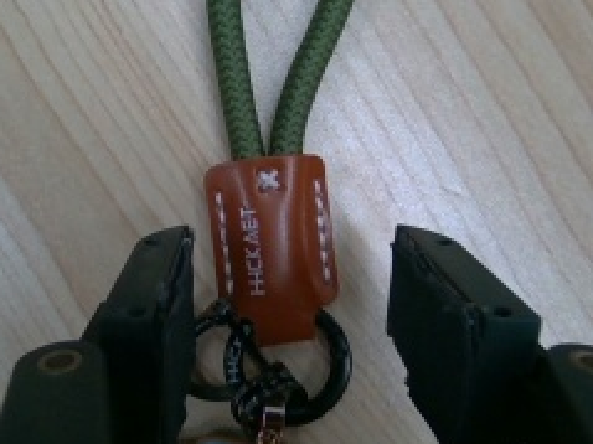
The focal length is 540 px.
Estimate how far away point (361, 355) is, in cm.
12.4
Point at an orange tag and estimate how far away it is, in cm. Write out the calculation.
Pixel: (269, 192)
Endpoints: (263, 157), (284, 342)
Apparent size = √((284 - 263)² + (342 - 157)²) = 186 px
Physical size ≈ 3.9 cm
Distance from the camera = focal length × physical size / apparent size = 540 × 3.9 / 186 = 11.3 cm
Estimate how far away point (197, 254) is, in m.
0.123
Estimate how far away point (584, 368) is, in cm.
6.5
